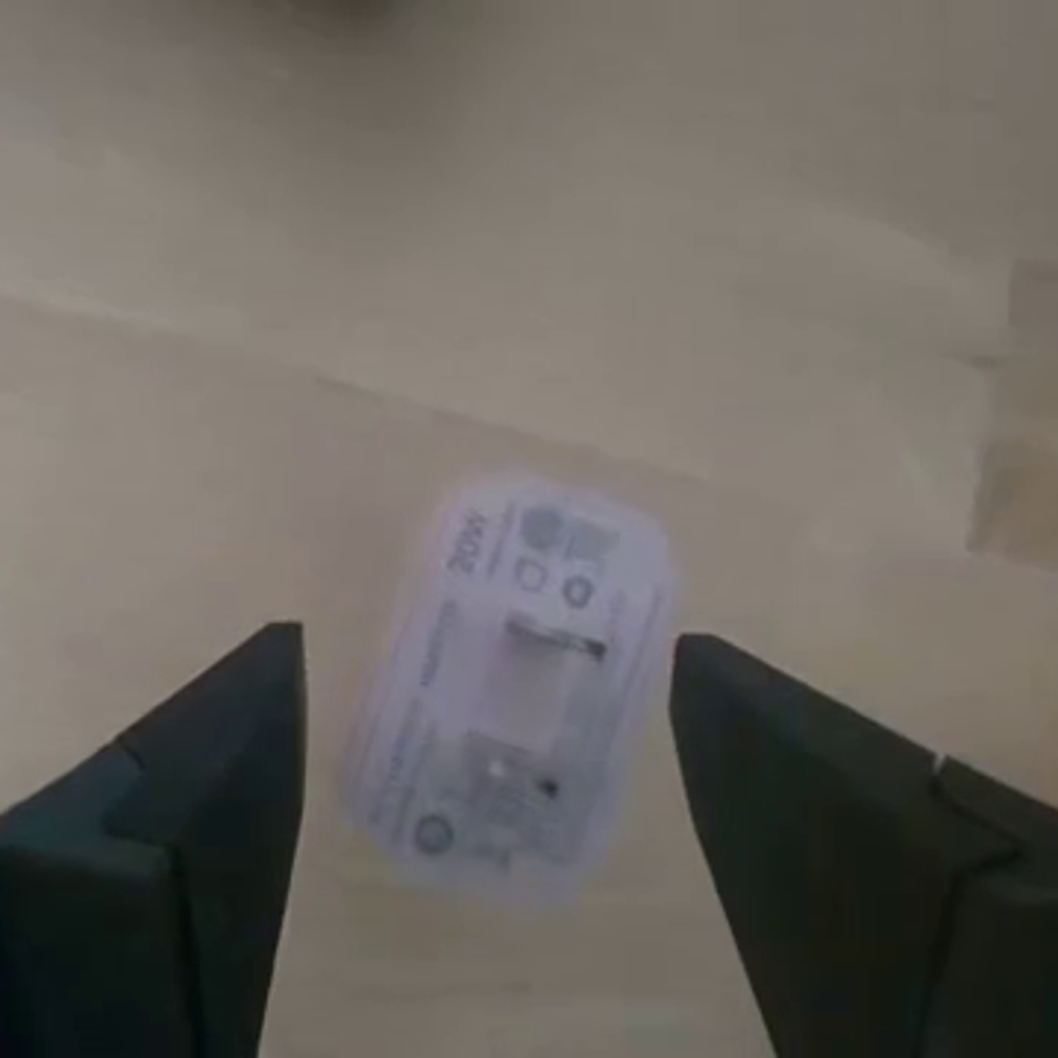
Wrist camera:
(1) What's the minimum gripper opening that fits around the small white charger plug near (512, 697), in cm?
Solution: 4 centimeters.
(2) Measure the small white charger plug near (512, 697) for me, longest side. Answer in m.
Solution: 0.06 meters.
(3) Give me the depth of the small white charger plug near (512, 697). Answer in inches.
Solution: 5 inches.
